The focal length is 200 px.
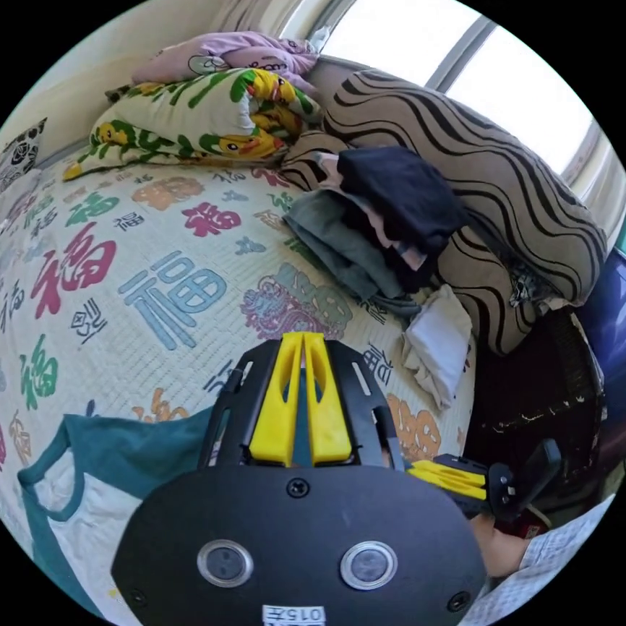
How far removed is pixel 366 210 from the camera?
1.496 ft

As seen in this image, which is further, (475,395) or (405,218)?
(475,395)

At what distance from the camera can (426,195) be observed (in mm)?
408

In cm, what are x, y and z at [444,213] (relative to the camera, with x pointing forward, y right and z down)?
(41.9, 32.8, -25.2)

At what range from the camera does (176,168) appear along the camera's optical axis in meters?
0.602

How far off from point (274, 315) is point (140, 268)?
0.323m

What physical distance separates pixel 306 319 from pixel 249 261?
0.198 meters

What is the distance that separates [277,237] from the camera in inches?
21.84

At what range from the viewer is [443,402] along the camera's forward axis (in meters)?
0.438

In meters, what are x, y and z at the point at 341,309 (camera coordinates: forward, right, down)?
(0.497, 0.070, -0.010)

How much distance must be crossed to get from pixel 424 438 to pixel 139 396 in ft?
1.957

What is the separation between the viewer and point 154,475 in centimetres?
17.5

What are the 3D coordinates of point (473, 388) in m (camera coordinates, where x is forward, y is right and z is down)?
(0.577, 0.588, 0.260)

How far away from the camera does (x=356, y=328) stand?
48.3 centimetres

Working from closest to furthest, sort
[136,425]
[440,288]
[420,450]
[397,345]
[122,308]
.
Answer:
[136,425], [122,308], [420,450], [397,345], [440,288]

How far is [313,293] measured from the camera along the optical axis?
48.8 cm

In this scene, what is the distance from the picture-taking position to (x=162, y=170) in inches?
22.33

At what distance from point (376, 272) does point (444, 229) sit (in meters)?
0.204

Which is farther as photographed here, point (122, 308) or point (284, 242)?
point (284, 242)

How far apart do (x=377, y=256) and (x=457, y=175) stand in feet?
1.636

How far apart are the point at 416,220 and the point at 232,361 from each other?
45.3cm

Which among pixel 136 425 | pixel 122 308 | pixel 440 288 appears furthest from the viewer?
pixel 440 288

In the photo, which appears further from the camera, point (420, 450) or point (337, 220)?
point (337, 220)
